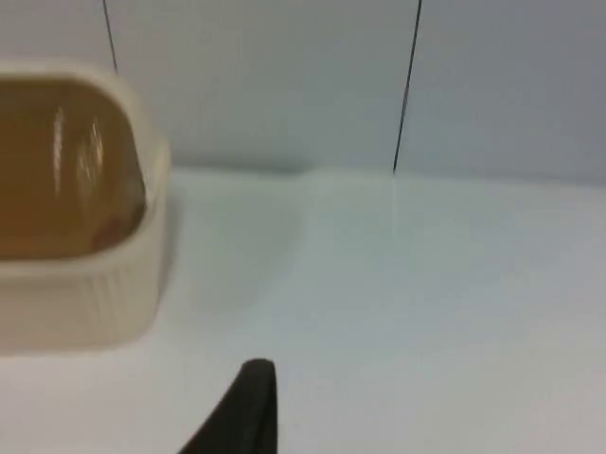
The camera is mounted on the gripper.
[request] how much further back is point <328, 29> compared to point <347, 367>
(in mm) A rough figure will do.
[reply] 155mm
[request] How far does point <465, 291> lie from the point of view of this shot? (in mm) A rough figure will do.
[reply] 646mm
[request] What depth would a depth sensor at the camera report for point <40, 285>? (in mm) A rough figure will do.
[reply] 490mm
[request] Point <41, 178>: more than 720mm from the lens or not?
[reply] no
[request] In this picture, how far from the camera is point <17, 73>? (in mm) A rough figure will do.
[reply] 504mm
